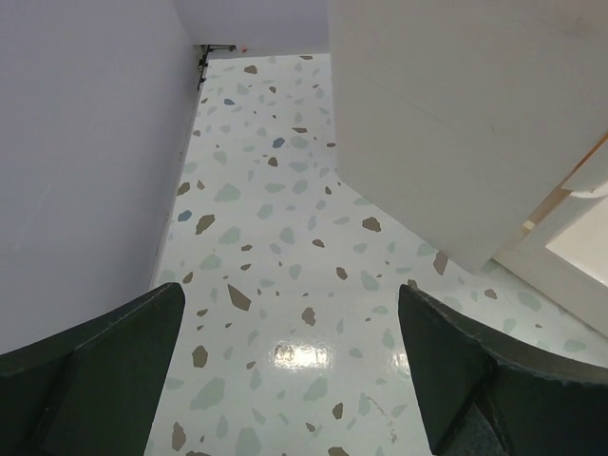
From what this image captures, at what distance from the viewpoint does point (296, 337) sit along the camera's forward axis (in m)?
0.33

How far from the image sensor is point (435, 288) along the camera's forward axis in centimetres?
33.3

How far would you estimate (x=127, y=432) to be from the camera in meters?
0.10

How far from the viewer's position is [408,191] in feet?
1.02

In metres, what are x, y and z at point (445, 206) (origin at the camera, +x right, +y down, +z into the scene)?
(0.106, -0.019, 0.289)

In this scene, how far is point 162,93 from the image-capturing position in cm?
44.8

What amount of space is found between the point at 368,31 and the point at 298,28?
31.9 cm

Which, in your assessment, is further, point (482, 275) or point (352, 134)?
point (482, 275)

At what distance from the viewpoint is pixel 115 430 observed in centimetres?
9.6

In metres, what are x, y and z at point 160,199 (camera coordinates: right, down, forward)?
(-0.177, -0.038, 0.435)

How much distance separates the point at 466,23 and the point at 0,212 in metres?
0.30

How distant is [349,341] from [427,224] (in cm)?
12.4

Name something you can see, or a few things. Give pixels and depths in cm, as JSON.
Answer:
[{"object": "wall", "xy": [85, 161], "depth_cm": 32.2}]

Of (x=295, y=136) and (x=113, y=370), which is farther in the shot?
(x=295, y=136)

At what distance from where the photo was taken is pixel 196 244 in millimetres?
377

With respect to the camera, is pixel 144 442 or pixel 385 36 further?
pixel 385 36

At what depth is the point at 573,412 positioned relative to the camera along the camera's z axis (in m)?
0.05

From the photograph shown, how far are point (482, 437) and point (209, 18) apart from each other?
1.802 feet
